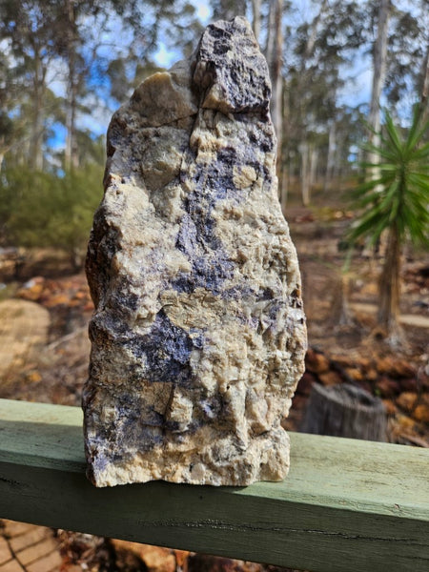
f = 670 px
range to the spot at pixel x=220, y=452 - 180 centimetres
depth at the tree stump - 287 centimetres
camera depth of the spot at pixel x=138, y=484 - 181 centimetres
direct distance the tree stump at x=345, y=413–the spot at pixel x=138, y=484 - 131 centimetres
Euclidean the spot at pixel x=234, y=80–the spot at pixel x=246, y=59 - 8 centimetres
